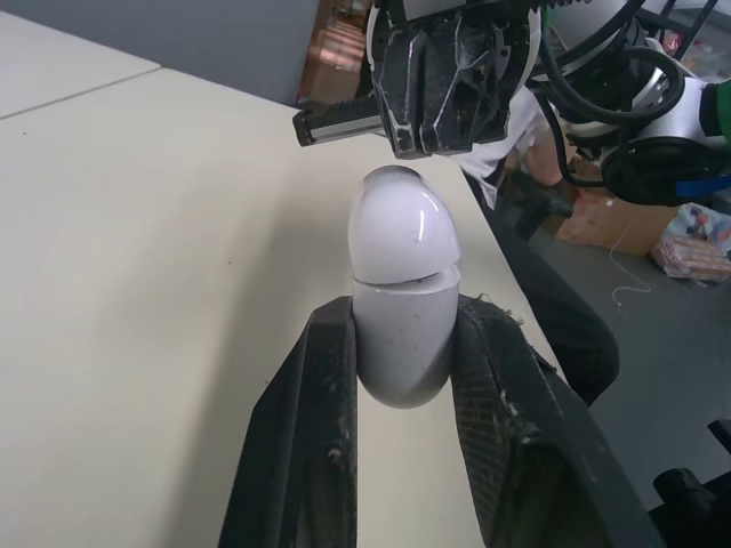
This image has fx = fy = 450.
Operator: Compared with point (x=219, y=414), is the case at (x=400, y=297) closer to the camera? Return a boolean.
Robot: true
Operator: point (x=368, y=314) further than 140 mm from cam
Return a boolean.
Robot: false
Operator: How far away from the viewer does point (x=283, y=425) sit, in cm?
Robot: 6.3 cm or so.
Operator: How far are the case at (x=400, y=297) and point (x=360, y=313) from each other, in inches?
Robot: Best guess: 0.4 in.
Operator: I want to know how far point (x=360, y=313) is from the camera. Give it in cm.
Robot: The camera is 8.1 cm from point (x=360, y=313).
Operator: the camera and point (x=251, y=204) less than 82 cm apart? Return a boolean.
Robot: true
